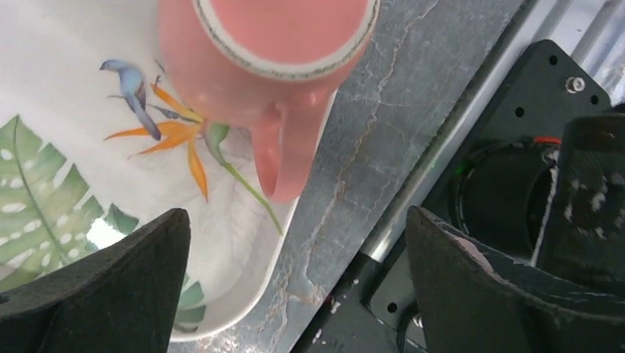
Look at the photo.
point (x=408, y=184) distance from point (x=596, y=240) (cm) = 12
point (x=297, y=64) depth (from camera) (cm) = 13
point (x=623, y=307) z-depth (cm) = 7
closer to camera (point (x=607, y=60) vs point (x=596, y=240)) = point (x=596, y=240)
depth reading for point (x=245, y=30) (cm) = 12
